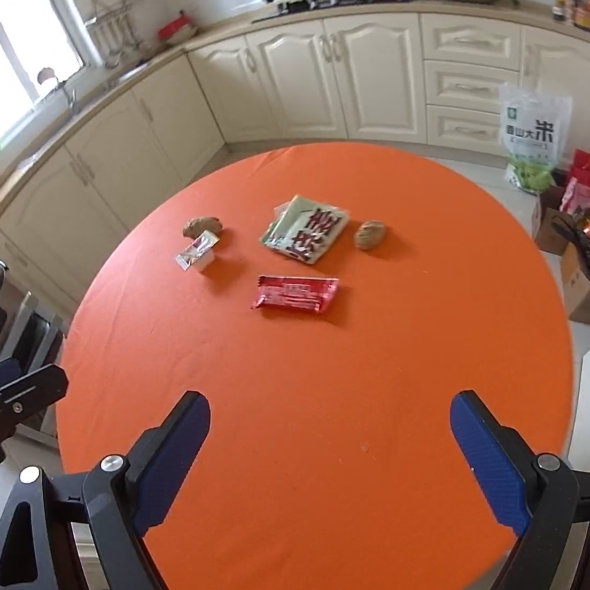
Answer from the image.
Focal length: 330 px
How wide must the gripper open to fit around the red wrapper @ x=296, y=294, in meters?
about 0.033m
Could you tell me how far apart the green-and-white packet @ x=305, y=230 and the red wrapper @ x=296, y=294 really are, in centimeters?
about 7.2cm
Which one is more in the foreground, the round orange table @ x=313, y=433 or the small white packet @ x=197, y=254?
the round orange table
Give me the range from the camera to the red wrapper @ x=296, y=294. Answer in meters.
about 0.304m
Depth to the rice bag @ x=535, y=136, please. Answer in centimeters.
about 107.1cm
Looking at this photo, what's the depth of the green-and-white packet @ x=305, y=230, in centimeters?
about 33.0cm
